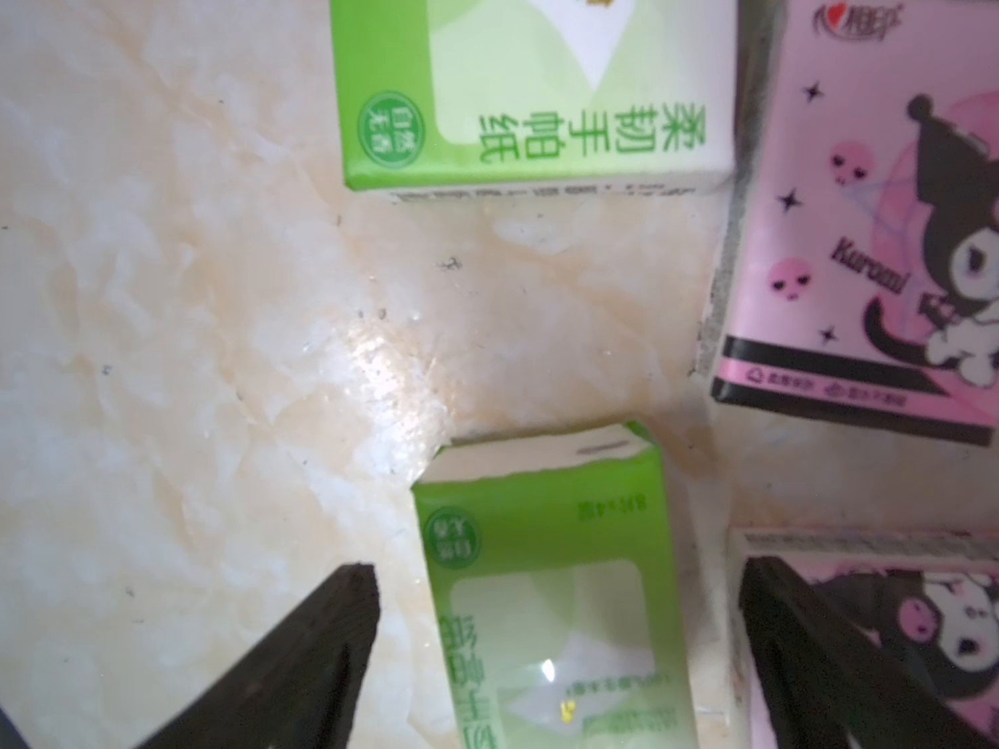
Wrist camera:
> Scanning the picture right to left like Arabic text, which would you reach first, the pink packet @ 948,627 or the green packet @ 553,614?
the pink packet
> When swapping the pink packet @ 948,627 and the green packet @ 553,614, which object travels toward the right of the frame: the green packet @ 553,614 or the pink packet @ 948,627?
the green packet
